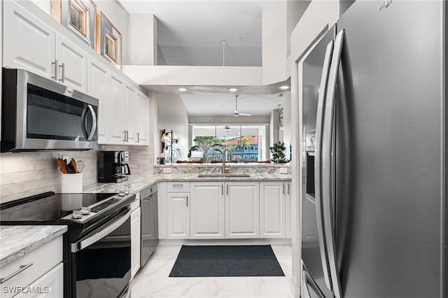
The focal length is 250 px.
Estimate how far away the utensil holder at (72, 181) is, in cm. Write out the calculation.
Edges: (61, 183), (82, 183)
True size parallel to the image plane ~ 17.4 cm
Apparent size = 82 - 61 = 21 px
Depth = focal length * true size / apparent size = 250 * 17.4 / 21 = 207.1 cm
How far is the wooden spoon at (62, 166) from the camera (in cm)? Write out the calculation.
Edges: (61, 158), (63, 173)
True size parallel to the image plane ~ 12.4 cm
Apparent size = sqrt((63 - 61)**2 + (173 - 158)**2) = 15 px
Depth = focal length * true size / apparent size = 250 * 12.4 / 15 = 206.7 cm
